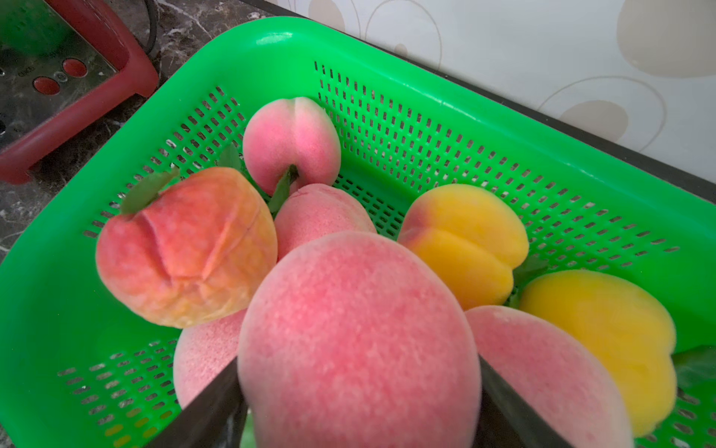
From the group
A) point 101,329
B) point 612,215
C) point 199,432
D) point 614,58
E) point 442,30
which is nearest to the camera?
point 199,432

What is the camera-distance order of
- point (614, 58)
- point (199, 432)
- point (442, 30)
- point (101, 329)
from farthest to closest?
point (442, 30) → point (614, 58) → point (101, 329) → point (199, 432)

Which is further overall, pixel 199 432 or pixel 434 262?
pixel 434 262

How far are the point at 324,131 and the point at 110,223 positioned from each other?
0.13m

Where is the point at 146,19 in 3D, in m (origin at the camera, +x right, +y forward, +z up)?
(-0.284, 0.339, 0.254)

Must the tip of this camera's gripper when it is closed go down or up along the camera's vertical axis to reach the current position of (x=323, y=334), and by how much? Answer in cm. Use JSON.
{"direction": "up", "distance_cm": 2.4}

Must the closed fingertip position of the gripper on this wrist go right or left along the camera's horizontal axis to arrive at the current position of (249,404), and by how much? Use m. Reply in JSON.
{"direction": "left", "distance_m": 0.031}

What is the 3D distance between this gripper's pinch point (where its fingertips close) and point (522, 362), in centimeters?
6.3

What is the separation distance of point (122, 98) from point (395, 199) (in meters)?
0.31

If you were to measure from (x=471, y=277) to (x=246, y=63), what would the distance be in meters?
0.21

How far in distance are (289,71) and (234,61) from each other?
0.129 ft

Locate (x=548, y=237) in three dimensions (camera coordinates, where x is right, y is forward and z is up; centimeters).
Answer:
(13.3, 17.4, -1.0)

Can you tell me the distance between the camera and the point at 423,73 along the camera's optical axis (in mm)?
156

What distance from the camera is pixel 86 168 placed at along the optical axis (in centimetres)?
15.4

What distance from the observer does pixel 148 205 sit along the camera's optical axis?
0.10 m

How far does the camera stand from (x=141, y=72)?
0.27 metres

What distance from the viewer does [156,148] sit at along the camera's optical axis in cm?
17.0

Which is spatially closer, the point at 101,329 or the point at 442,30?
the point at 101,329

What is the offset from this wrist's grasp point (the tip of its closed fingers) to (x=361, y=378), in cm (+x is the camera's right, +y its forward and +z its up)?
(0.1, -3.6, 1.6)

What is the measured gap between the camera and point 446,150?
173 millimetres

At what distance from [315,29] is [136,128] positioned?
134mm

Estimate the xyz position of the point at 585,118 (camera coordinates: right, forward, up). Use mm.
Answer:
(238, 260, 100)

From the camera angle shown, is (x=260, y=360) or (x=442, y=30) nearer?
(x=260, y=360)

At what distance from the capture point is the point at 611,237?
148 mm

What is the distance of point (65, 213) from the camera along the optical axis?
150 mm

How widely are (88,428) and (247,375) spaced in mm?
125

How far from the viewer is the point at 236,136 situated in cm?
21.2
